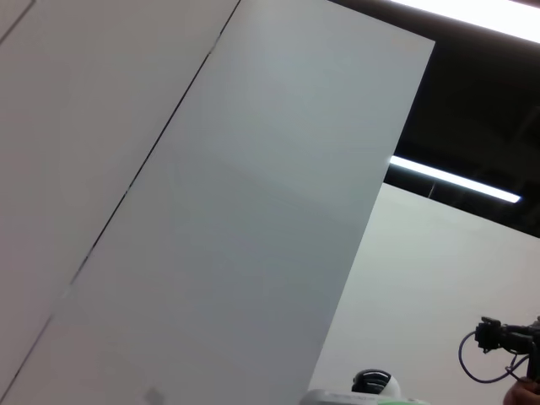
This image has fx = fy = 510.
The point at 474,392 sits 2375 mm from the camera.
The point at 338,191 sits 911 mm from the camera.
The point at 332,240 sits 875 mm from the camera.
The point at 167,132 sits 919 mm from the camera.
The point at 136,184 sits 878 mm from the camera.
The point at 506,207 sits 3162 mm from the camera.
